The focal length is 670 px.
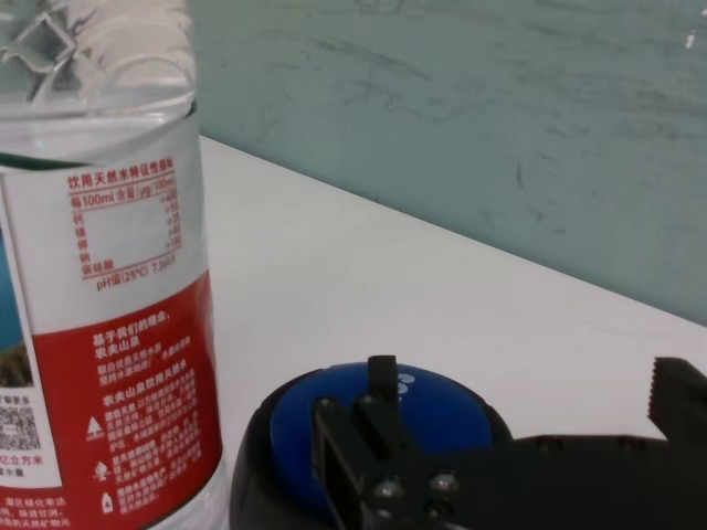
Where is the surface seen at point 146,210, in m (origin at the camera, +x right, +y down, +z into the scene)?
(-0.041, -0.012, 0.126)

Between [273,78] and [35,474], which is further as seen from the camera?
[273,78]

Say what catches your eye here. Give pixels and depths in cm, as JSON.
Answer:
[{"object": "button", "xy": [447, 425], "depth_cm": 18.8}]

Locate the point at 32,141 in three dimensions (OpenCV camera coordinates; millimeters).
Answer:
(-54, -22, 111)

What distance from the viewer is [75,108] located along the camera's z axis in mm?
113

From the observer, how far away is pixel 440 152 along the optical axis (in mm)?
428

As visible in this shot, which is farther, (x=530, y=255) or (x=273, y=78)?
(x=273, y=78)

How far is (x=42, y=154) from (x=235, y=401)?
0.162 metres

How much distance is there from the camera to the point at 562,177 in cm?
36.7

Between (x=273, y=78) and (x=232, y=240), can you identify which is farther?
(x=273, y=78)

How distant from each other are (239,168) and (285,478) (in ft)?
1.334

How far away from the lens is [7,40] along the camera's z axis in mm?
107

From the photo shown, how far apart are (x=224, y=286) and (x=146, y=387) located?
0.213 metres

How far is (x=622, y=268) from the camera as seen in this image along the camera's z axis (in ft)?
1.165

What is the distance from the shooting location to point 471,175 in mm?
414

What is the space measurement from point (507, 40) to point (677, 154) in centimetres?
11.3

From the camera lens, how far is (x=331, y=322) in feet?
1.040

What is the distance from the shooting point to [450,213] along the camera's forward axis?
1.428 feet
